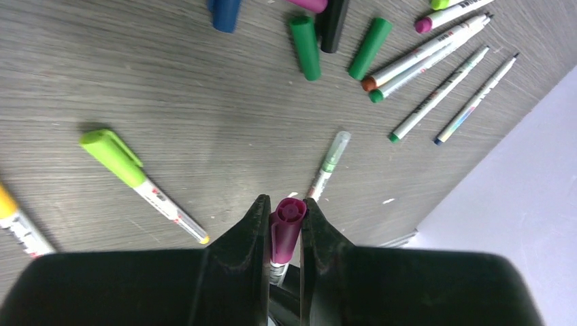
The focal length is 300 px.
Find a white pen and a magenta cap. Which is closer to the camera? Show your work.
White pen: pixel (459, 74), depth ≈ 29.4 cm
Magenta cap: pixel (285, 219), depth ≈ 11.6 cm
Comparison: 11.6 < 29.4
Closer to the camera: magenta cap
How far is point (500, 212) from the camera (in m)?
0.61
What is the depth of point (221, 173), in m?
0.22
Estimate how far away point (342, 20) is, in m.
0.17
